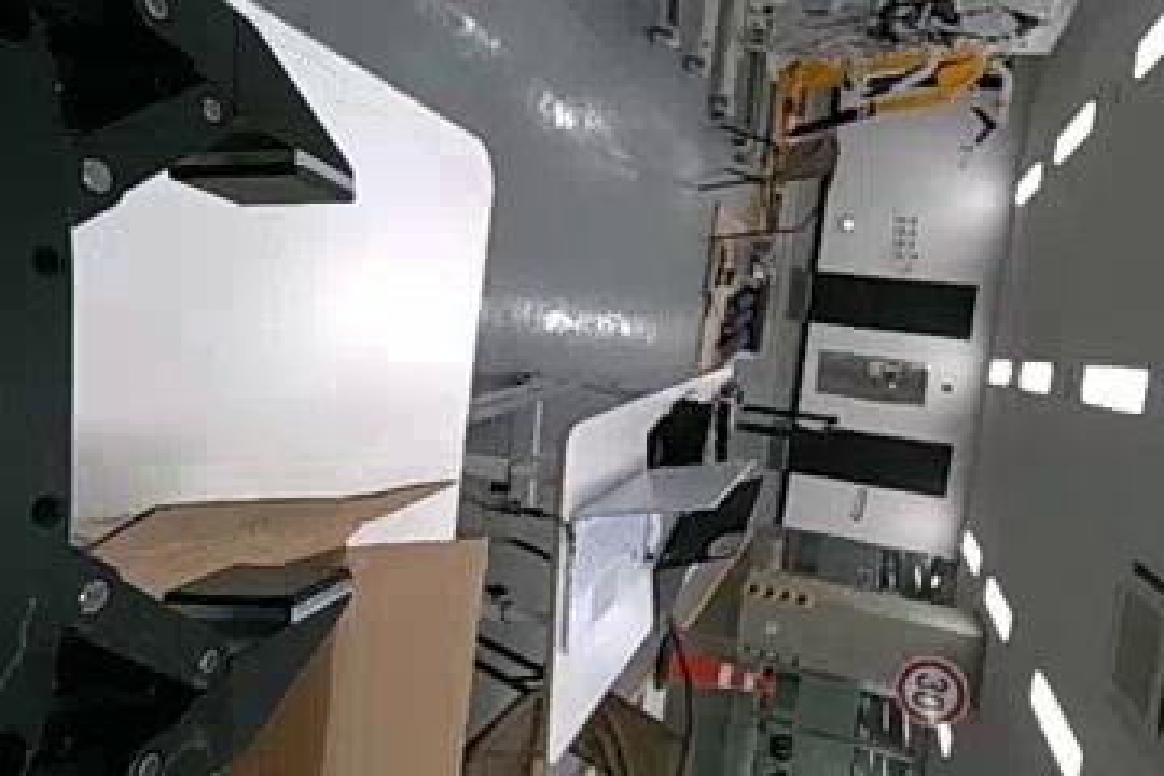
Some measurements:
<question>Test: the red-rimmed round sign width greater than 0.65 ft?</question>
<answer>yep</answer>
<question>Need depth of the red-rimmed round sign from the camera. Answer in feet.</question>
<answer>15.7 ft</answer>
